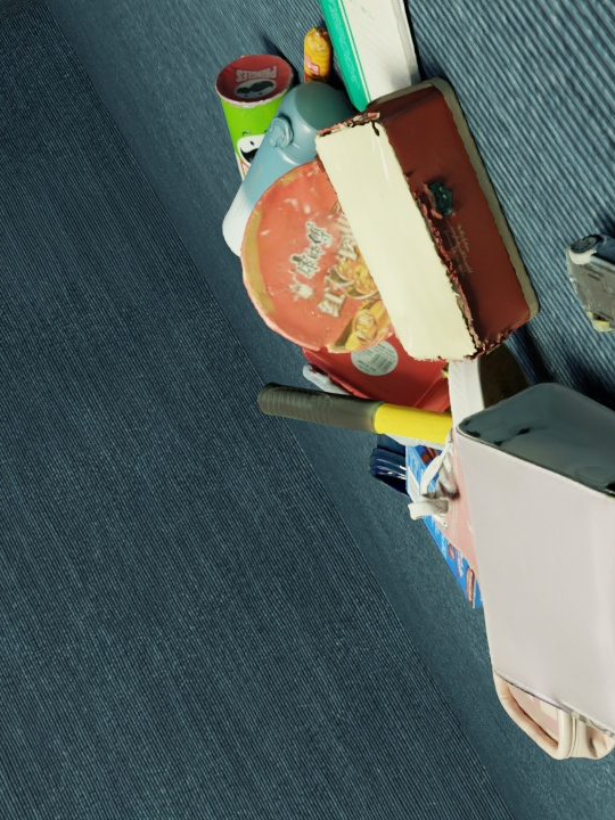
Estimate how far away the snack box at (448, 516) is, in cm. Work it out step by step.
Edge pixels: (439, 449), (474, 607)
Actual size parallel to the image plane ≈ 15.5 cm
Size in the image = √((474 - 439)² + (607 - 449)²) = 162 px
Focal length ≈ 1050 px
Distance from the camera = focal length · actual size / size in the image = 1050 · 15.5 / 162 = 100.5 cm
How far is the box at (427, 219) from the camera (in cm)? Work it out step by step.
Edge pixels: (377, 99), (481, 352)
Actual size parallel to the image plane ≈ 17.7 cm
Size in the image = √((481 - 377)² + (352 - 99)²) = 274 px
Distance from the camera = focal length · actual size / size in the image = 1050 · 17.7 / 274 = 67.8 cm
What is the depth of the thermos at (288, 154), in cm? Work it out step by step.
Edge pixels: (340, 91), (223, 235)
Actual size parallel to the image plane ≈ 16.0 cm
Size in the image = √((340 - 223)² + (235 - 91)²) = 186 px
Distance from the camera = focal length · actual size / size in the image = 1050 · 16.0 / 186 = 90.3 cm
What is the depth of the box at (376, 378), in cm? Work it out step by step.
Edge pixels: (302, 353), (447, 381)
Actual size parallel to the image plane ≈ 14.3 cm
Size in the image = √((447 - 302)² + (381 - 353)²) = 148 px
Distance from the camera = focal length · actual size / size in the image = 1050 · 14.3 / 148 = 101.5 cm
